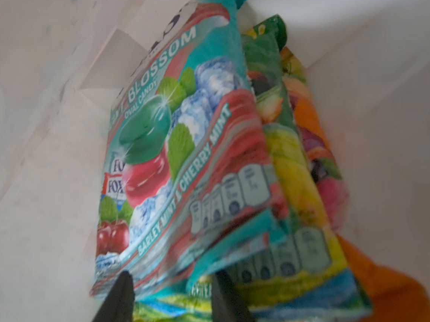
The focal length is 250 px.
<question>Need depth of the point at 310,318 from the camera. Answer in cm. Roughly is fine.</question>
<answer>8cm</answer>
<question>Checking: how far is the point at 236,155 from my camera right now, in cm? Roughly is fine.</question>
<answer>8cm</answer>
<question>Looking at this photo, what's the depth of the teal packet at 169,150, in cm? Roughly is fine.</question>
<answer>11cm</answer>
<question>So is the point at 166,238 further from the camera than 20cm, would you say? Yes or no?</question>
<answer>No</answer>
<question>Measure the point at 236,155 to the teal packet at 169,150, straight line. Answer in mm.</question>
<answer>41mm</answer>
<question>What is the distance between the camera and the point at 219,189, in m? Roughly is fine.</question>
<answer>0.09m</answer>
